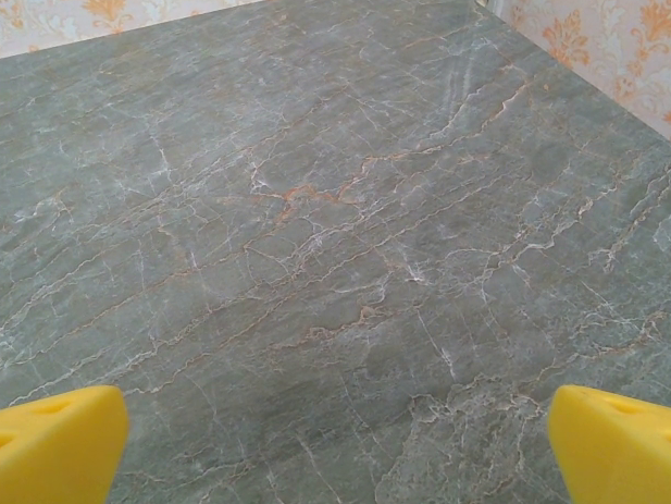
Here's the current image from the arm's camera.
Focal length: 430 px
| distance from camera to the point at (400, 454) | 14.7 cm |
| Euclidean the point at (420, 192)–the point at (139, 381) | 15.8 cm |
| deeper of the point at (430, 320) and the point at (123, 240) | The point at (123, 240) |
